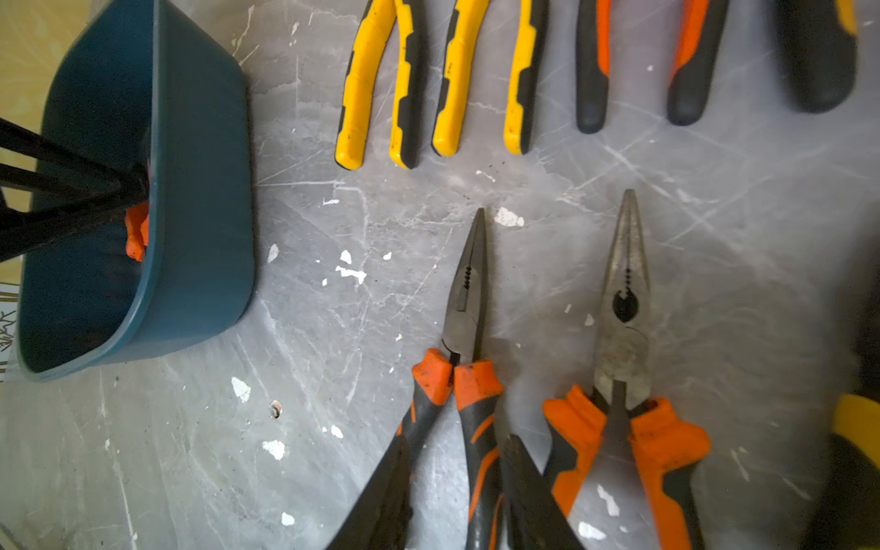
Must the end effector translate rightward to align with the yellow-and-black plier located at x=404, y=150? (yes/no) No.
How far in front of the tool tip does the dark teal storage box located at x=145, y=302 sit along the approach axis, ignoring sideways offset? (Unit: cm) 6.9
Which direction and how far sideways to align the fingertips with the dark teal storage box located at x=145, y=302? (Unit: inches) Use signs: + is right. -6.0
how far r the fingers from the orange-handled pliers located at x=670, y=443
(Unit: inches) 2.8
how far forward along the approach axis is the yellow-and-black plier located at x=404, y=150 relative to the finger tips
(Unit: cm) 11.6
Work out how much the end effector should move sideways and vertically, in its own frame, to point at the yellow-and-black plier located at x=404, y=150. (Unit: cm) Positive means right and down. [-2.5, -7.0]
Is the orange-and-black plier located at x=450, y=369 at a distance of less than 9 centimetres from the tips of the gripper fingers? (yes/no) Yes.
